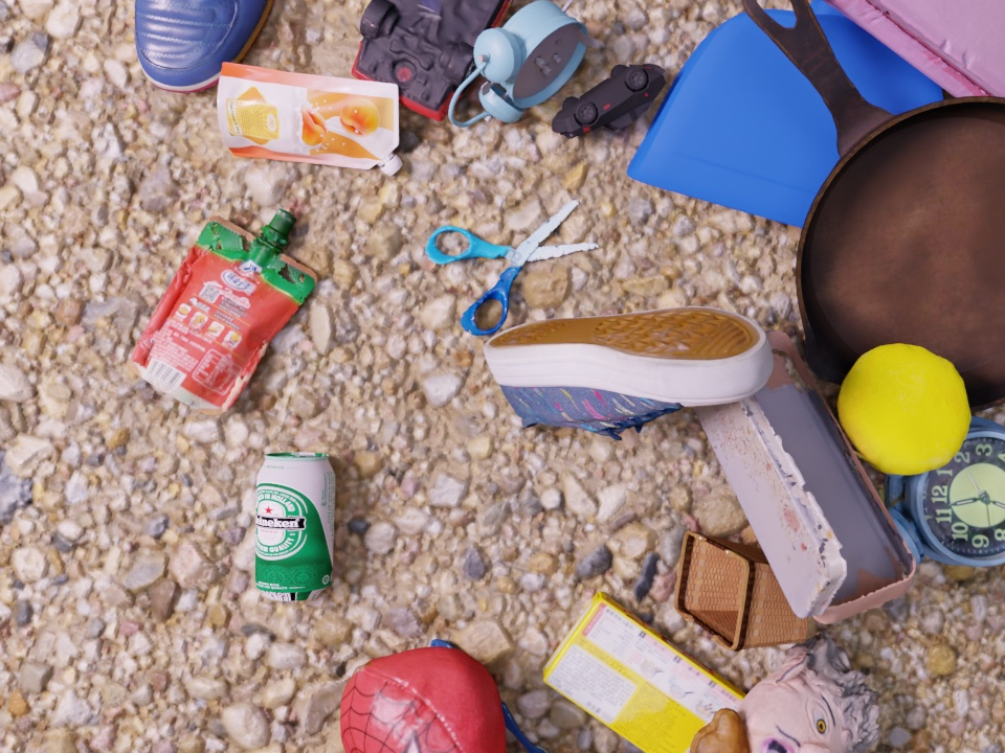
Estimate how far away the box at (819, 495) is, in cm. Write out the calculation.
Edges: (769, 332), (908, 589)
Actual size ≈ 19.8 cm
Size in the image = sqrt((908 - 769)^2 + (589 - 332)^2) = 292 px
Focal length ≈ 960 px
Depth = focal length * actual size / size in the image = 960 * 19.8 / 292 = 65.1 cm
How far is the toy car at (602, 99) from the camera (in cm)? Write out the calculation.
Edges: (562, 135), (663, 68)
Actual size ≈ 9.0 cm
Size in the image = sqrt((663 - 562)^2 + (135 - 68)^2) = 121 px
Depth = focal length * actual size / size in the image = 960 * 9.0 / 121 = 71.4 cm
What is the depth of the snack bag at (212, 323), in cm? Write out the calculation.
Edges: (289, 211), (174, 399)
Actual size ≈ 15.8 cm
Size in the image = sqrt((289 - 174)^2 + (399 - 211)^2) = 220 px
Depth = focal length * actual size / size in the image = 960 * 15.8 / 220 = 68.9 cm
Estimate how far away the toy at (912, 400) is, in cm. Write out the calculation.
Edges: (837, 411), (971, 411)
Actual size ≈ 9.4 cm
Size in the image = 971 - 837 = 134 px
Depth = focal length * actual size / size in the image = 960 * 9.4 / 134 = 67.3 cm
